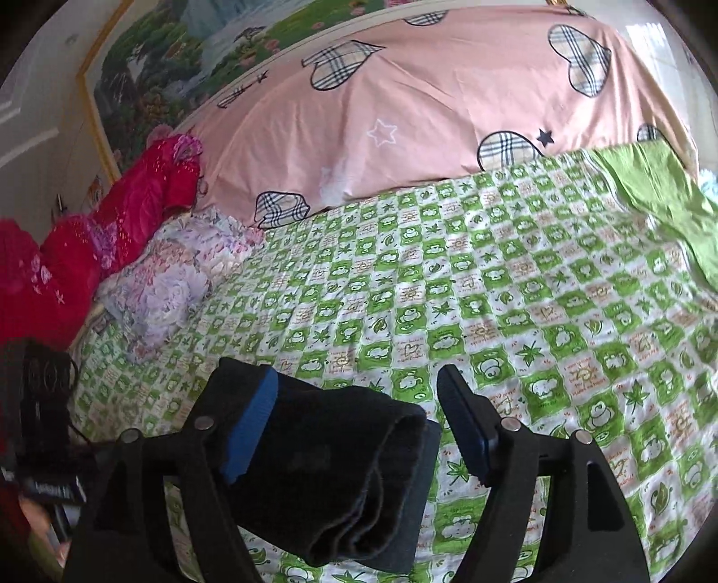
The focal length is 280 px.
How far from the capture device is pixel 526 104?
400mm

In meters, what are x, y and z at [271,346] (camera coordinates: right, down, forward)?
(-0.123, 0.074, 0.385)

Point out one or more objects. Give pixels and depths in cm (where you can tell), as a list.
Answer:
- red blanket (90, 242)
- pink quilt (426, 112): 46.0 cm
- green-checked bedsheet (516, 287): 30.7 cm

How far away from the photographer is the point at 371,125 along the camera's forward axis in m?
0.49

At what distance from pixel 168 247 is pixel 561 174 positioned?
0.92m

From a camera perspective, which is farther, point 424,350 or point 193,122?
point 193,122

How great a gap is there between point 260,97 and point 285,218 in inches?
12.85

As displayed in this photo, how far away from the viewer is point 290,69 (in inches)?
19.99

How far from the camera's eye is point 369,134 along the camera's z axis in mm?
499

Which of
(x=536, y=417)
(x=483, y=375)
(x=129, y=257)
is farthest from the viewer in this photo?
(x=129, y=257)

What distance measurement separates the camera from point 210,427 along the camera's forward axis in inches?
2.86

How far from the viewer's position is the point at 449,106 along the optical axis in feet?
1.45

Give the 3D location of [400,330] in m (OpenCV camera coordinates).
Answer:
(0.053, 0.041, 0.328)

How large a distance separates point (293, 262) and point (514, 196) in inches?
17.83

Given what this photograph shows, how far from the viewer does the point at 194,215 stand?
72.3 centimetres

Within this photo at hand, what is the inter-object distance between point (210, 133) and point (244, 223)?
0.973 ft

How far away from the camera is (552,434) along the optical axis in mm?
157

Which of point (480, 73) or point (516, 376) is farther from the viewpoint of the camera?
point (480, 73)
